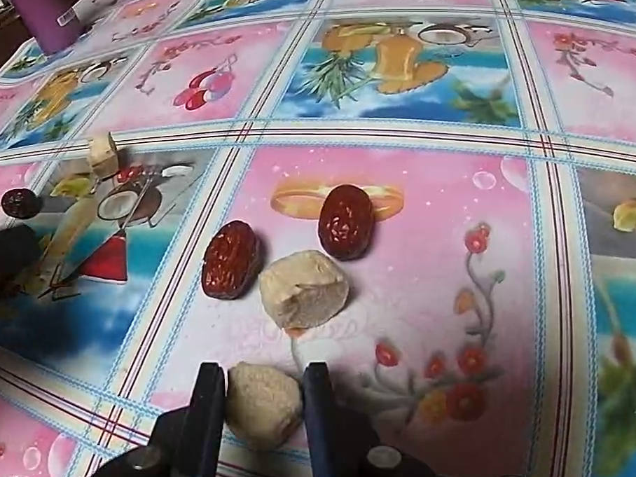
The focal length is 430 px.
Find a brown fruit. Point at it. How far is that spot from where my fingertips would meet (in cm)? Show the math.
Where the fingertips would meet: pixel (267, 383), depth ≈ 12.9 cm
Brown fruit: pixel (347, 218), depth ≈ 14.5 cm
Forward = object depth − fingertip depth = 14.5 − 12.9 = 1.6 cm
Right of the fingertips ≈ 2.8 cm
Down from the fingertips ≈ -5.2 cm
Straight-line distance = √(forward² + right² + down²) = √(1.6² + 2.8² + (-5.2)²) = 6.1 cm
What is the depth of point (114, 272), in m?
0.18
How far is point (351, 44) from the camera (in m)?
0.24
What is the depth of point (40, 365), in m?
0.17
